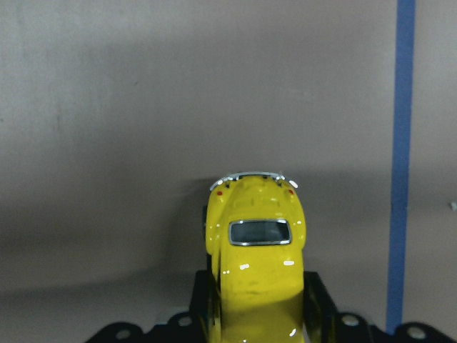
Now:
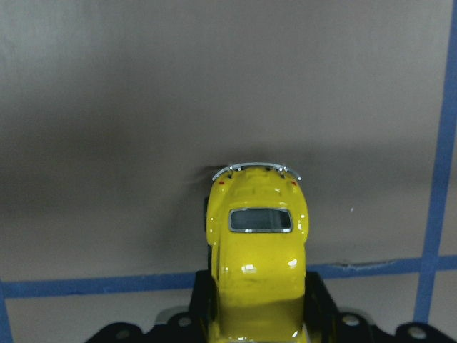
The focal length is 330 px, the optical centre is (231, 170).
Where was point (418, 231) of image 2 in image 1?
hidden
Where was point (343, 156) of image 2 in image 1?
hidden
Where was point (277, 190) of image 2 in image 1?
moved
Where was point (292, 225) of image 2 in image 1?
moved
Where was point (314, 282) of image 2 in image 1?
on the gripper
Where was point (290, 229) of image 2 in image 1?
moved
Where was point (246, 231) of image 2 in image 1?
moved
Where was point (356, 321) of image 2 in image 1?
on the gripper
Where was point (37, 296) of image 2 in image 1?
out of view
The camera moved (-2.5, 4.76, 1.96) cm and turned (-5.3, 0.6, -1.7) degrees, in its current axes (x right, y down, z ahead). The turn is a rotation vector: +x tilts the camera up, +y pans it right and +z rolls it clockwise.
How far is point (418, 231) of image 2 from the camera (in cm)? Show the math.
Same point in image 1: hidden, so can't triangulate
Depth: about 19.4 cm
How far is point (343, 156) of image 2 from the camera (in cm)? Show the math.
Same point in image 1: hidden, so can't triangulate
Depth: about 17.9 cm
